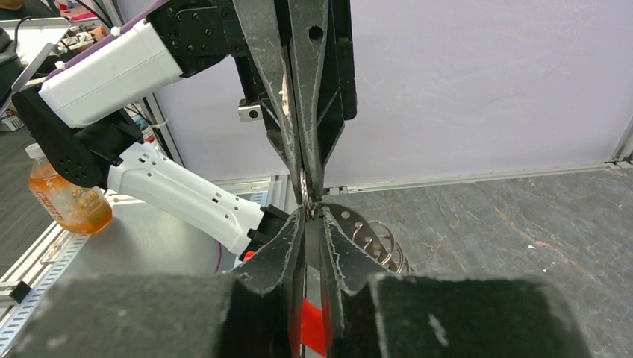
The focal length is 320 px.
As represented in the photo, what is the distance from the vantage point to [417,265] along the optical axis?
0.534m

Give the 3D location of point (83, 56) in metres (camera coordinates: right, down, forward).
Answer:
(-0.227, -0.121, 0.313)

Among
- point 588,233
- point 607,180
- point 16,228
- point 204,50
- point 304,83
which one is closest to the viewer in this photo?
point 304,83

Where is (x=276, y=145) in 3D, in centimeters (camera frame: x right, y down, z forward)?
(-2.4, -2.2, 19.9)

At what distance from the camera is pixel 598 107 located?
2.192 feet

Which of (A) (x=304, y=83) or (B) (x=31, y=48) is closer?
(A) (x=304, y=83)

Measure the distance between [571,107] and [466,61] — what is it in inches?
10.36

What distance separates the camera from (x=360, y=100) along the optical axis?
66.3 centimetres

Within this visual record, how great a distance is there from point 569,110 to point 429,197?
0.352 m

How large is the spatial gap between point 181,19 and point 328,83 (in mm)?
146

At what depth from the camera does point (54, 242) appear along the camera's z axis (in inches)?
26.54

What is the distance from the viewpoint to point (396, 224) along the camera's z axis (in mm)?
614

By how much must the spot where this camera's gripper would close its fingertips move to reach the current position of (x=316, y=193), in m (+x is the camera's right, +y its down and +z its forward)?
(0.002, -0.010, 0.002)

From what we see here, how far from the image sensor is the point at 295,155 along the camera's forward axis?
15.0 centimetres

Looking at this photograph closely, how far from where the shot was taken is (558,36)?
0.583 meters

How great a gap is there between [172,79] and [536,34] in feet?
2.070

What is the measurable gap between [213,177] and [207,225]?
38.9 centimetres

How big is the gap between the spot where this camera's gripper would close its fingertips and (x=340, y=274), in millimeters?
72

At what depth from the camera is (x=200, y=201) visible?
1.351 ft

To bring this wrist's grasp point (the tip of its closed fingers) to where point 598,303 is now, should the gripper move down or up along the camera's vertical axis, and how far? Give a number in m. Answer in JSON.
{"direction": "down", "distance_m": 0.157}

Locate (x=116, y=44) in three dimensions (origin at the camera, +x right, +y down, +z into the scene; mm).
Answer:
(-178, -122, 287)

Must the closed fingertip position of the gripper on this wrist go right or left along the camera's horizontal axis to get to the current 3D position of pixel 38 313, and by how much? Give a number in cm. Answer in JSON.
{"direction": "left", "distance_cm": 2.6}

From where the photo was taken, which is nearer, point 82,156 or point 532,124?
point 82,156

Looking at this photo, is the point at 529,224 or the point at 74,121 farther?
the point at 529,224

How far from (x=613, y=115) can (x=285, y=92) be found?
2.747 ft

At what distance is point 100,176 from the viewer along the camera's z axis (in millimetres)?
381

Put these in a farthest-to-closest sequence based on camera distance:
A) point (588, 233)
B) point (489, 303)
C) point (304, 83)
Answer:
1. point (588, 233)
2. point (304, 83)
3. point (489, 303)
